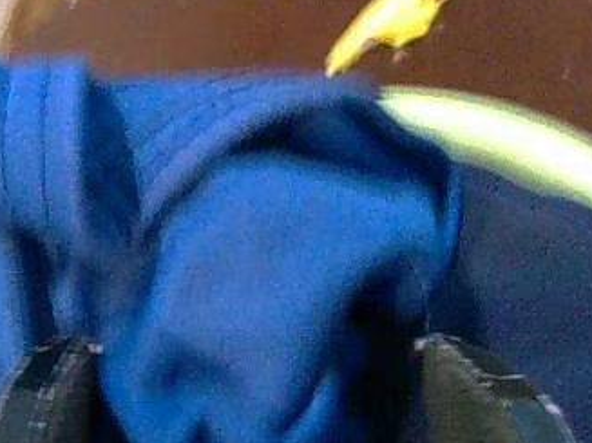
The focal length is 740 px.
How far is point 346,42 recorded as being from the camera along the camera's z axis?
0.462 meters

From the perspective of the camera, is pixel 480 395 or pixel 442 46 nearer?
pixel 480 395

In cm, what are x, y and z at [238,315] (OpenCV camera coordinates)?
(-0.8, 1.3, 10.2)

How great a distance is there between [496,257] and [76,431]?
0.265 feet

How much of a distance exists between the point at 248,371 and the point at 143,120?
4.3cm

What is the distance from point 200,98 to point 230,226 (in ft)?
0.083

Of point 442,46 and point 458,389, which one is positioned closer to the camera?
point 458,389

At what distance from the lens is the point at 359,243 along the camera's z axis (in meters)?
0.107

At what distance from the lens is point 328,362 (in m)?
0.103

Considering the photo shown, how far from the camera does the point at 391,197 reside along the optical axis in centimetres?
11.7

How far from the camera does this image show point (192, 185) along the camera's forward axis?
0.110m

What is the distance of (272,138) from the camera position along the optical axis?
11.8 cm

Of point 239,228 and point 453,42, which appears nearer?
point 239,228

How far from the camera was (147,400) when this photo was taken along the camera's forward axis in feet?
0.333

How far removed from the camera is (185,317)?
0.103 meters

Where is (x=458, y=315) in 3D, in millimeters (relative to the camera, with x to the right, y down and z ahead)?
(28, 16, 132)

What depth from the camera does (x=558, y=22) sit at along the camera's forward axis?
0.383m

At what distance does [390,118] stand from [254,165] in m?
0.027

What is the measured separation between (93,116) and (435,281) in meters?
0.059

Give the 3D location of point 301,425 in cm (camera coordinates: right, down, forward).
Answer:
(0.1, 2.8, 10.1)

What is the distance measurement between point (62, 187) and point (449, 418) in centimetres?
6.2
